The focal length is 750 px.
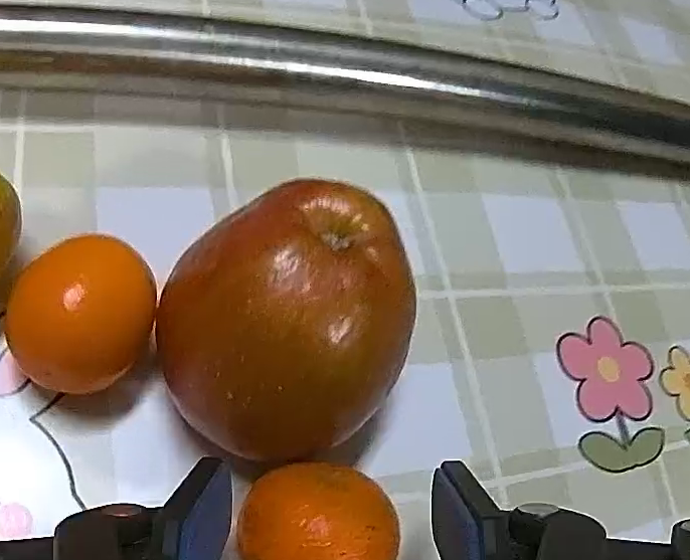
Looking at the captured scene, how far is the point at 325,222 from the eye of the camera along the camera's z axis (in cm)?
16.5

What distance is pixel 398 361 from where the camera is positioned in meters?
0.175

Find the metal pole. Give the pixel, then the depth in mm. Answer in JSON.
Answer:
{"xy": [241, 53], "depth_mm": 223}

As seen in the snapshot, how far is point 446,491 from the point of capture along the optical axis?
13.1 cm

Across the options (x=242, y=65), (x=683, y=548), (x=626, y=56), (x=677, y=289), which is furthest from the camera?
(x=626, y=56)

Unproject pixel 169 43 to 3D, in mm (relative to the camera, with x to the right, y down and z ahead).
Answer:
(-52, -71, 214)

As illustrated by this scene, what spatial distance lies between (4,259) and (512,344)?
0.152 metres

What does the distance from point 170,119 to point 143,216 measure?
0.039 meters

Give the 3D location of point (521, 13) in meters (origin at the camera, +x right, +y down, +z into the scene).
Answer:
(0.083, -0.125, 0.330)

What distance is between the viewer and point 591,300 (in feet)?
0.834

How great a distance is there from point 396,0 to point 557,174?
3.93 inches

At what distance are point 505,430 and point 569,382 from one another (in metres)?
0.032

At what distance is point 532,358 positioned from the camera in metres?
0.234

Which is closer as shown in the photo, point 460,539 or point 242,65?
point 460,539

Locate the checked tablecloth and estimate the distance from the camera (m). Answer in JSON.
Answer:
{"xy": [543, 224], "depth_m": 0.264}

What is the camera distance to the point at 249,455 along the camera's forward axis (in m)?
0.170

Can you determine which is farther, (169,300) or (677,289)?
(677,289)

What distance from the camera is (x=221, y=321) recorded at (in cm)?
15.9

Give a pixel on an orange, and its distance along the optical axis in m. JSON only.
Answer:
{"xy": [80, 312], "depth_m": 0.162}

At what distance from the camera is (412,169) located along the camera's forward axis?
255 mm
